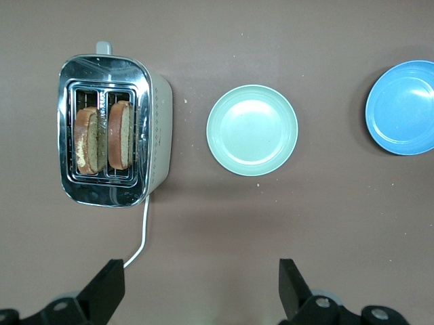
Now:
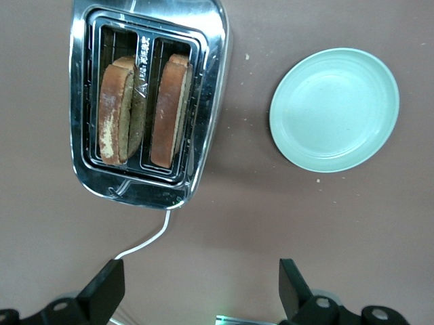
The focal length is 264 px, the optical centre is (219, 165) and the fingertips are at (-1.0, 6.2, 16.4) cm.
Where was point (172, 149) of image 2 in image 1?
[123, 155]
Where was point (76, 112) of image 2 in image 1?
[62, 144]
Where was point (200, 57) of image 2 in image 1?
[136, 99]
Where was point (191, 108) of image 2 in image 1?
[136, 131]
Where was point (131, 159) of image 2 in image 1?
[101, 172]
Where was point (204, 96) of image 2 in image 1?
[141, 122]
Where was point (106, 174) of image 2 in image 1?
[84, 184]
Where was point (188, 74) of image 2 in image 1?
[131, 111]
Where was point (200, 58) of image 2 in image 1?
[136, 100]
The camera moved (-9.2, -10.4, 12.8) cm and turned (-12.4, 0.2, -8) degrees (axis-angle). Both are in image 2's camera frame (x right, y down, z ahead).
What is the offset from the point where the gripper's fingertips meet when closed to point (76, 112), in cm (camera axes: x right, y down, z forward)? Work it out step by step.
In image 1: (62, 144)
Lens distortion: small
Corrected for the turn = (62, 144) rotated by (12.4, -0.2, 8) degrees = (61, 61)
Shift in y = 61 − 112 = -51 px
Pixels from centre = 61 − 165 = -104 px
Depth = (focal length × move down − pixels from centre × move ahead) ÷ shift = (264 × (-10.4) − (-104) × 12.8) ÷ (-51) = (-2745.6 − (-1331.2)) ÷ (-51) = -1414.4 ÷ (-51) = 27.7 cm
Right of the camera = (x − centre x) × depth ÷ focal length = (76 − 219) × 27.7 ÷ 264 = -15.0 cm
Down from the camera = (y − centre y) × depth ÷ focal length = (112 − 165) × 27.7 ÷ 264 = -5.6 cm
From the fingertips = (right, down, depth) − fingertips = (-15.0, -5.6, 27.7) − (-1.0, 6.2, 16.4) = (-14.0, -11.8, 11.3) cm
Between the fingers? no
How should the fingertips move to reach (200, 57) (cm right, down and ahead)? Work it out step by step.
In image 1: (136, 99)
Lens distortion: small
Corrected for the turn = (136, 99) rotated by (12.4, -0.2, 8) degrees = (143, 21)
Shift in x = 143 − 200 = -57 px
Pixels from centre = 143 − 219 = -76 px
Depth = (focal length × move right − pixels from centre × move ahead) ÷ shift = (264 × (-9.2) − (-76) × 12.8) ÷ (-57) = (-2428.8 − (-972.8)) ÷ (-57) = -1456 ÷ (-57) = 25.5 cm
Right of the camera = (x − centre x) × depth ÷ focal length = (200 − 219) × 25.5 ÷ 264 = -1.8 cm
Down from the camera = (y − centre y) × depth ÷ focal length = (57 − 165) × 25.5 ÷ 264 = -10.4 cm
From the fingertips = (right, down, depth) − fingertips = (-1.8, -10.4, 25.5) − (-1.0, 6.2, 16.4) = (-0.8, -16.6, 9.1) cm
Between the fingers? no
